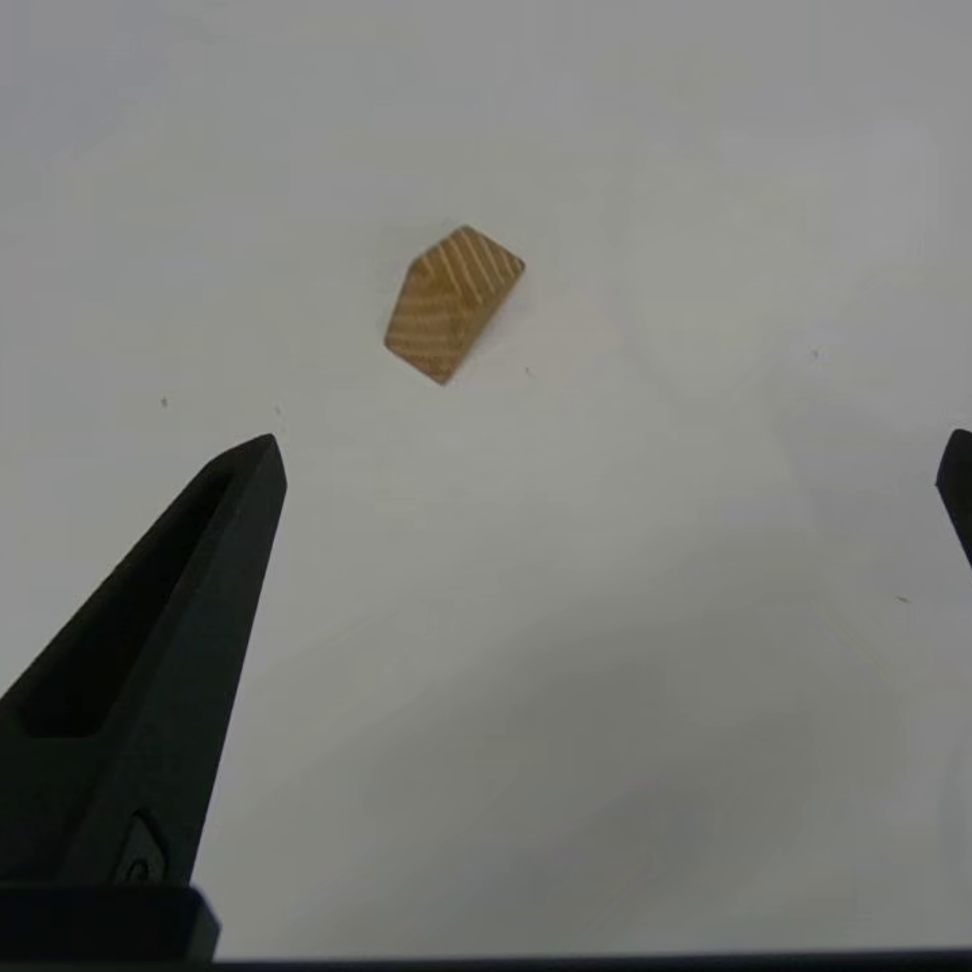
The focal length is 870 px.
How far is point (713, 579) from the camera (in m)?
0.280
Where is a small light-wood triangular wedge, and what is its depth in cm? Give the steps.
Pixel: (451, 304)
Edge pixels: (404, 360), (489, 238)
Apparent size = √((489 − 404)² + (360 − 238)²) = 149 px
Real size ≈ 4.8 cm
Distance = focal length × real size ÷ apparent size = 870 × 4.8 ÷ 149 = 28.0 cm
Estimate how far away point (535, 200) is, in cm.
28.4
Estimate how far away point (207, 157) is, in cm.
28.4
